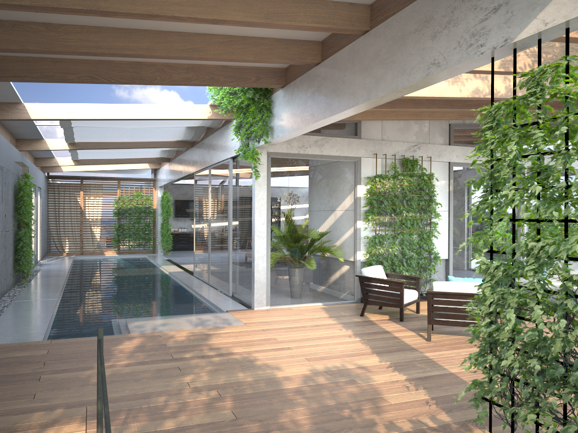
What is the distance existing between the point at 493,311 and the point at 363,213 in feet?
18.6

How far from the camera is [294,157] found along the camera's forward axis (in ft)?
28.3

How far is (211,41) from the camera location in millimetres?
5516

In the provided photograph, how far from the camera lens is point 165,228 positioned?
61.7 feet

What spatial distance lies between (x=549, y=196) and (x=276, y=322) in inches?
196

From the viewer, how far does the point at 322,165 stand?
886cm

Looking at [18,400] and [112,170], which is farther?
[112,170]

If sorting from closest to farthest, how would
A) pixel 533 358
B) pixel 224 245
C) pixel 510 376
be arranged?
pixel 533 358 → pixel 510 376 → pixel 224 245

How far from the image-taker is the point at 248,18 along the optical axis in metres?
4.50

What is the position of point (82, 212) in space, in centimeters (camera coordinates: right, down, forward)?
(-820, -15, 1989)

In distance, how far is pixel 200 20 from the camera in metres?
4.39

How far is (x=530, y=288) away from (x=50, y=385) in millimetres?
4117

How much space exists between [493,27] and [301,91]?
335 cm

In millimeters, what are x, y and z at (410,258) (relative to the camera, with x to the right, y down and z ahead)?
(2265, 783, 9322)

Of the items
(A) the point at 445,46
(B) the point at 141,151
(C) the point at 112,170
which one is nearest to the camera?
(A) the point at 445,46

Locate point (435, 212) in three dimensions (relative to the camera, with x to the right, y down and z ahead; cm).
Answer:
(279, -7, 953)

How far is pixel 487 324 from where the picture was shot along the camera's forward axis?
3.57 m

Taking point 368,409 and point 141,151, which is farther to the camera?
point 141,151

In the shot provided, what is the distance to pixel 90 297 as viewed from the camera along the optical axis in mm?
9981

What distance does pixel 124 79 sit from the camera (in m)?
6.30

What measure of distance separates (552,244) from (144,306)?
7.48 metres

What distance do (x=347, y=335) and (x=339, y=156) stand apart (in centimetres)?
353
